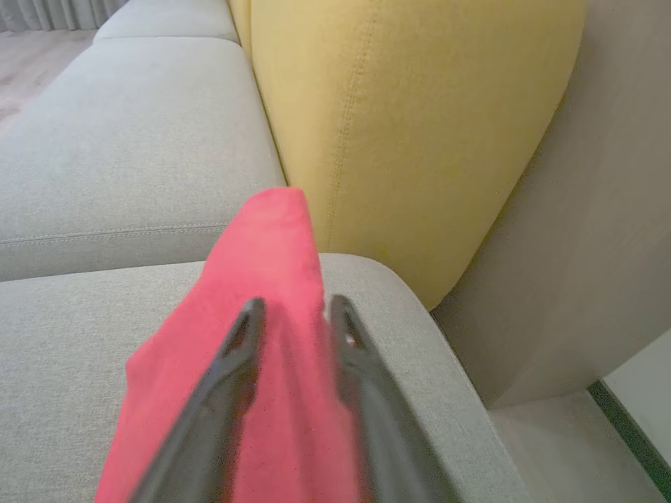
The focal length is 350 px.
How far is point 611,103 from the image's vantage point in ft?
1.409

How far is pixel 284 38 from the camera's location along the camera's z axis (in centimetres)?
62.8

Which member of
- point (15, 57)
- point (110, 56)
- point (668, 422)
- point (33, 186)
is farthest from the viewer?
point (15, 57)

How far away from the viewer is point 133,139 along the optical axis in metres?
0.585

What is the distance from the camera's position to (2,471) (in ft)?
0.624

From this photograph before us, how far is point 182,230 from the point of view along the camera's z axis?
482mm

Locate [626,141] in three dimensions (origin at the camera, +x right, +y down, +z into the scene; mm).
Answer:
(321, -121, 419)

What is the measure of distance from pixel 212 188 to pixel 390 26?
1.057ft

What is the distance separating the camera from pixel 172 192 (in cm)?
50.5

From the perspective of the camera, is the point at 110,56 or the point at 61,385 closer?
the point at 61,385

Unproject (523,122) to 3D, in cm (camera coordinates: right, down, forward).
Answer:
(22.8, -15.6, 45.8)

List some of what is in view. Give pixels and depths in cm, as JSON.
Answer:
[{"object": "yellow backrest", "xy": [403, 126], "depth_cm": 42.1}]

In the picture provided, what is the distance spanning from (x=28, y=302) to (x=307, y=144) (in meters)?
0.397

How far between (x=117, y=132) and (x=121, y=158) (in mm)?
100

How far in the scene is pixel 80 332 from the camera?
0.284 meters

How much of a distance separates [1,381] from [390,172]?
0.454m

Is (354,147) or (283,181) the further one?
(283,181)

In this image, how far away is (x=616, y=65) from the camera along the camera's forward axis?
41.9 cm
